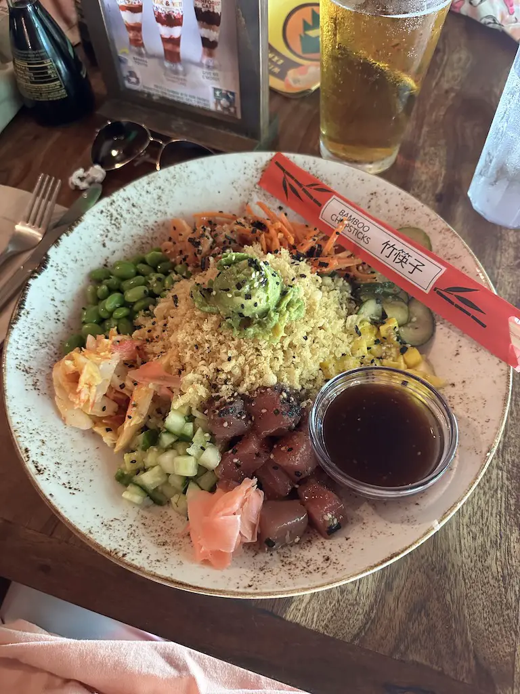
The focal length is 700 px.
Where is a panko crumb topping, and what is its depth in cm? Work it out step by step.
Position in the image: (246, 356)
Endpoints: (148, 354), (354, 318)
Span in the image = sqrt((354 - 148)^2 + (354 - 318)^2) = 209 px
True span: about 11.4 cm
Distance from the camera = focal length * true span / span in the image = 700 * 11.4 / 209 = 38.2 cm
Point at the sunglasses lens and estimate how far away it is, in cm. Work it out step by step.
Position in the image: (118, 144)
Endpoints: (92, 159), (145, 128)
Span in the image = sqrt((145 - 92)^2 + (159 - 128)^2) = 61 px
True span: about 4.4 cm
Distance from the camera = focal length * true span / span in the image = 700 * 4.4 / 61 = 50.5 cm
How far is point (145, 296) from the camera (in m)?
0.417
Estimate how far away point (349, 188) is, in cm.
43.0
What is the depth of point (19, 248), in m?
0.442
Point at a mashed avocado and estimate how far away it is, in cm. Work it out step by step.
Position in the image: (250, 297)
Endpoints: (196, 284), (299, 318)
Span in the image = sqrt((299 - 196)^2 + (318 - 284)^2) = 108 px
True span: about 5.8 cm
Distance from the camera = focal length * true span / span in the image = 700 * 5.8 / 108 = 37.6 cm
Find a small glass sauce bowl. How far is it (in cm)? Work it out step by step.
Position in the image: (412, 392)
Endpoints: (311, 411), (457, 442)
Span in the image = sqrt((457 - 311)^2 + (442 - 411)^2) = 149 px
True span: about 7.8 cm
Distance from the camera = focal length * true span / span in the image = 700 * 7.8 / 149 = 36.6 cm
